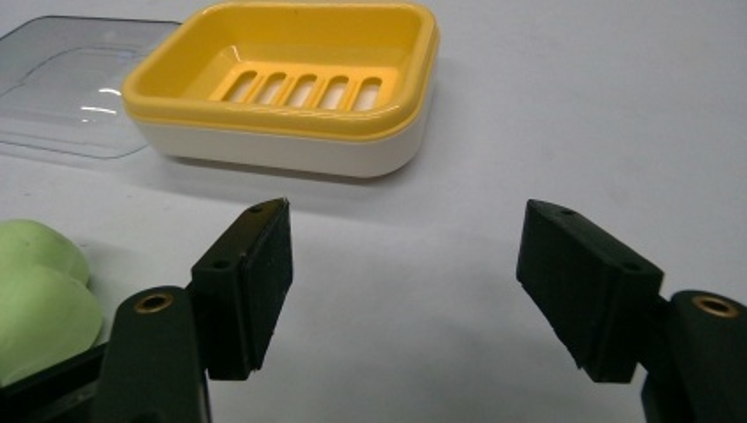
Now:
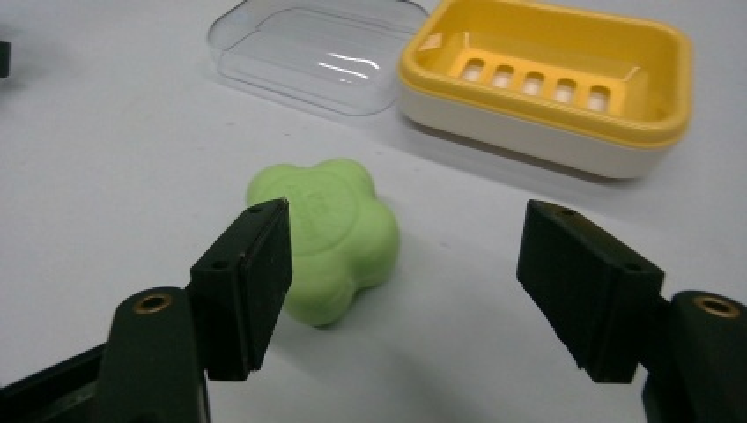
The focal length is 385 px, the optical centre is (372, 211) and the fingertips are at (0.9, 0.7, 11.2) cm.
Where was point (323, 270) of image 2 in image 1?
out of view
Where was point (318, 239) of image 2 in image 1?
out of view
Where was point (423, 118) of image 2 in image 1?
[170, 149]
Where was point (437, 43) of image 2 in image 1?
[188, 64]
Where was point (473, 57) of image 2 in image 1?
[245, 70]
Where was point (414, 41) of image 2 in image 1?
[139, 70]
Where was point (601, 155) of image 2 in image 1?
[342, 156]
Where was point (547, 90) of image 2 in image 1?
[315, 92]
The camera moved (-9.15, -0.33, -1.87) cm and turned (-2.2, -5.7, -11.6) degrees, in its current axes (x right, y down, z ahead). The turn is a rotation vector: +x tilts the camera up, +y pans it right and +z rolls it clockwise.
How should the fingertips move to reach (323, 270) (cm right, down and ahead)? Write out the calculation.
In image 1: out of view, so can't triangulate
Estimated depth ≈ 12.5 cm
Right of the camera = (x - centre x) * depth / focal length = (323 - 372) * 12.5 / 385 = -1.6 cm
Down from the camera = (y - centre y) * depth / focal length = (270 - 211) * 12.5 / 385 = 1.9 cm
Offset = (right, down, depth) - fingertips = (-1.6, 1.9, 12.5) - (0.9, 0.7, 11.2) = (-2.5, 1.2, 1.3) cm
Is that point where the fingertips would close? maybe
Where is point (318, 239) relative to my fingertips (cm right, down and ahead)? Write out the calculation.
In image 1: out of view, so can't triangulate
Estimated depth ≈ 13.0 cm
Right of the camera = (x - centre x) * depth / focal length = (318 - 372) * 13.0 / 385 = -1.8 cm
Down from the camera = (y - centre y) * depth / focal length = (239 - 211) * 13.0 / 385 = 0.9 cm
Offset = (right, down, depth) - fingertips = (-1.8, 0.9, 13.0) - (0.9, 0.7, 11.2) = (-2.7, 0.2, 1.8) cm
Is that point where the fingertips would close? no
